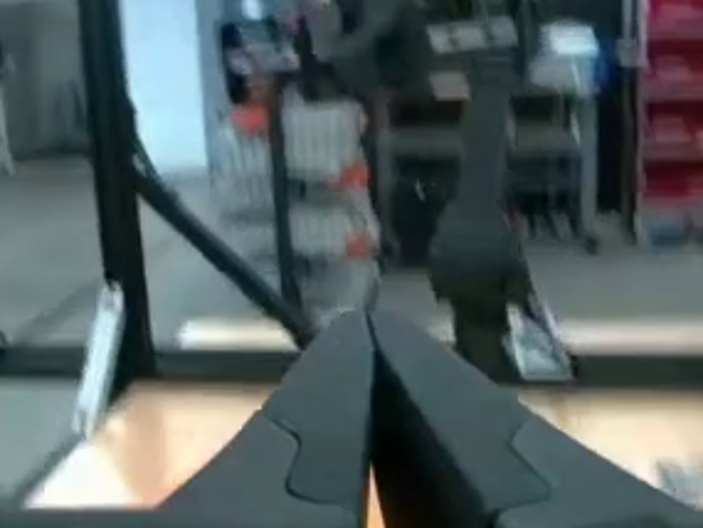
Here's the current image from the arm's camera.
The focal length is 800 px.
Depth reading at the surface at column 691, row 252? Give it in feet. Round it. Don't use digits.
Eleven feet.
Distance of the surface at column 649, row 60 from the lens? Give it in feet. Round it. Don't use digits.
Eleven feet.
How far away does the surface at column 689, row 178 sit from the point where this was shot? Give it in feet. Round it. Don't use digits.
Eleven feet.
